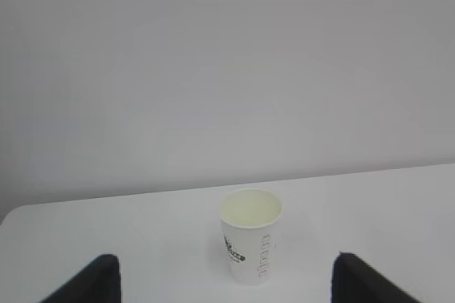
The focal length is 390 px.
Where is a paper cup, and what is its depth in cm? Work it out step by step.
Position in the image: (249, 210)
Opposite edges: (240, 282), (254, 189)
Size in the image = √((254 - 240)² + (282 - 189)²) = 94 px
True size ≈ 13.0 cm
Distance = focal length × true size / size in the image = 390 × 13.0 / 94 = 53.9 cm
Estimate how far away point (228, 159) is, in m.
0.763
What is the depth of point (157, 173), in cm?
77.3
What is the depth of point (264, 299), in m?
0.527
